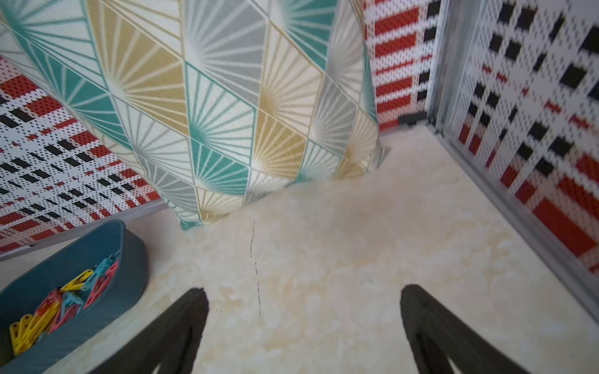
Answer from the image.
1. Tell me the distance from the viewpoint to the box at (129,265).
approx. 34.5 centimetres
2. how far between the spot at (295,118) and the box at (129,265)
approx. 35.3 centimetres
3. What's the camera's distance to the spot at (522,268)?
approx. 23.8 centimetres
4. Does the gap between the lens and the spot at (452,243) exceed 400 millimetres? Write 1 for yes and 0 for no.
0
